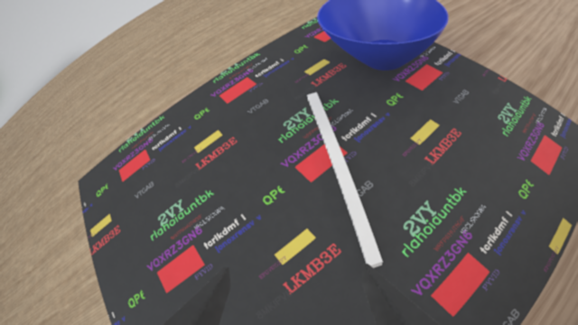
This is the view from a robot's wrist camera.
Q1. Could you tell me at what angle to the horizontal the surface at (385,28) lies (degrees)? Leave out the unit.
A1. 49

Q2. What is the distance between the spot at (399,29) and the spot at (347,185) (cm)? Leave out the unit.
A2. 23.4

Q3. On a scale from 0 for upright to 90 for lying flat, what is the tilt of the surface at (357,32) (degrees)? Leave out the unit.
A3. 40

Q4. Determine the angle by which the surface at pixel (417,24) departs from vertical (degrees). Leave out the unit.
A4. 37

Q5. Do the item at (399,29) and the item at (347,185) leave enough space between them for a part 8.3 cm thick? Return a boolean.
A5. False

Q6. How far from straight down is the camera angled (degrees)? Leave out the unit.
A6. 39

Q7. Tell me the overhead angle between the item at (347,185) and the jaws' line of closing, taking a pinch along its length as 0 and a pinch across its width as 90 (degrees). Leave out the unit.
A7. 80

